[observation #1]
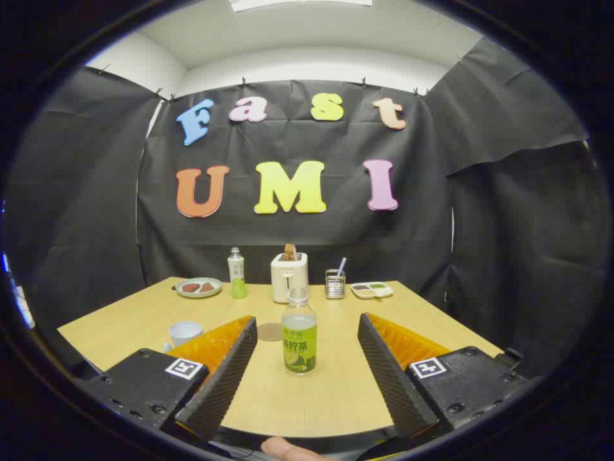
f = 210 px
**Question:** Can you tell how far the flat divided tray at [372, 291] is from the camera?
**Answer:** Roughly 727 mm.

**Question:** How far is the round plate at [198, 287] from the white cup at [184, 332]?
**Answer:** Roughly 465 mm.

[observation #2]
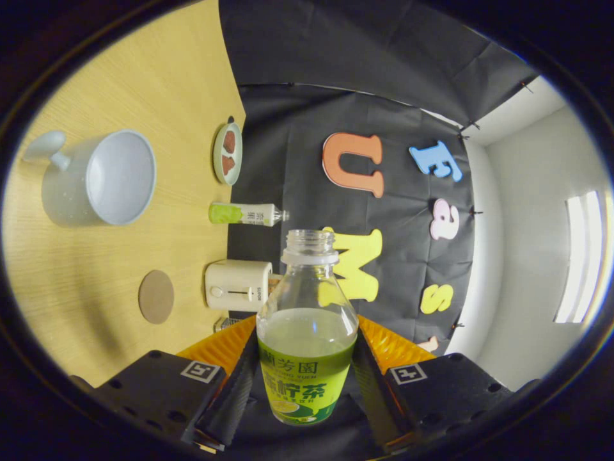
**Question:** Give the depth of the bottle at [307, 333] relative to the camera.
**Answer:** Roughly 94 mm.

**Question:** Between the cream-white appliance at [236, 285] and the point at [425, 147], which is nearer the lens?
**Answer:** The cream-white appliance at [236, 285].

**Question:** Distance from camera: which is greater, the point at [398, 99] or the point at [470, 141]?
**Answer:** The point at [470, 141].

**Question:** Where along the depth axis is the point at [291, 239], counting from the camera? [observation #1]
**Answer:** Roughly 937 mm.

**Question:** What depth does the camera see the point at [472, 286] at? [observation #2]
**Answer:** Roughly 921 mm.

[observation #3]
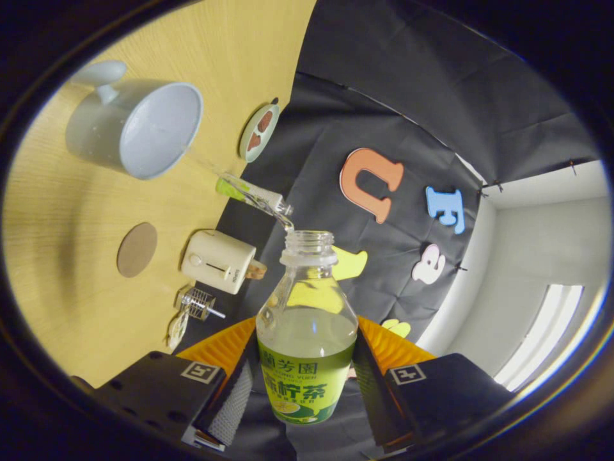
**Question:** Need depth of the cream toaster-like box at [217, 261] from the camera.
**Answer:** Roughly 470 mm.

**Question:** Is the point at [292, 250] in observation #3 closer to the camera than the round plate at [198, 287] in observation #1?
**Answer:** Yes.

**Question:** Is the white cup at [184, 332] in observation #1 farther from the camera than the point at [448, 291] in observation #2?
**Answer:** No.

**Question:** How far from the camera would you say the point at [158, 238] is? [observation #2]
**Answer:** Roughly 285 mm.

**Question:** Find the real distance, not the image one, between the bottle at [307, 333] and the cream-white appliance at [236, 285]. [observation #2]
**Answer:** Roughly 425 mm.

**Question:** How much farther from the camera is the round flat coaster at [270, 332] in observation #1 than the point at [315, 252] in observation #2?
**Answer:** 342 mm.

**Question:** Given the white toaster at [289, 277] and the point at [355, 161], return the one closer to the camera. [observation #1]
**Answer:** The white toaster at [289, 277].

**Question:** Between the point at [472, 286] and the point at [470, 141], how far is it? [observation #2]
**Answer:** Roughly 1101 mm.

